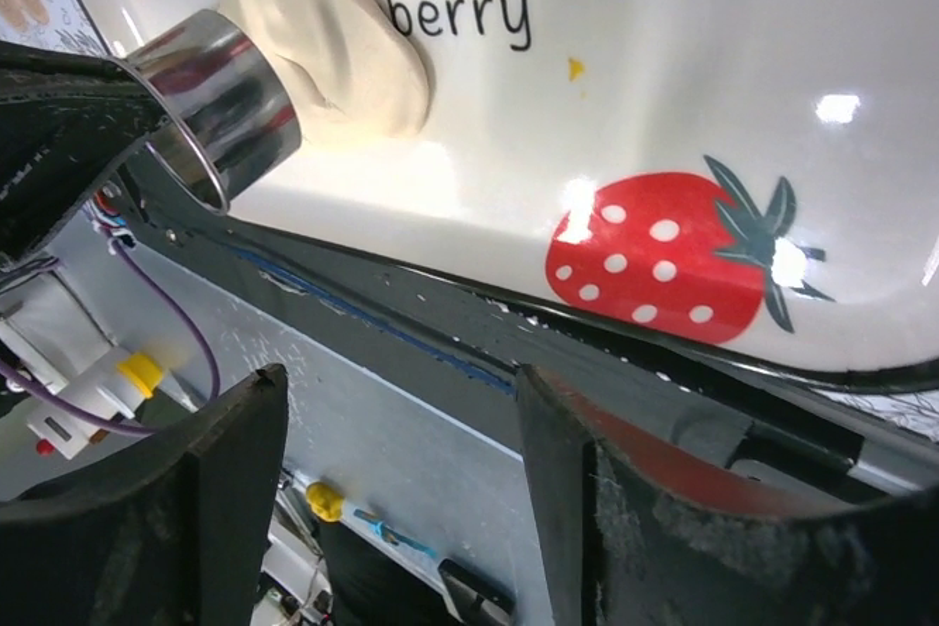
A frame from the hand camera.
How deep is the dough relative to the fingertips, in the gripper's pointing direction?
4.8 inches
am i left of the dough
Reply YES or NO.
NO
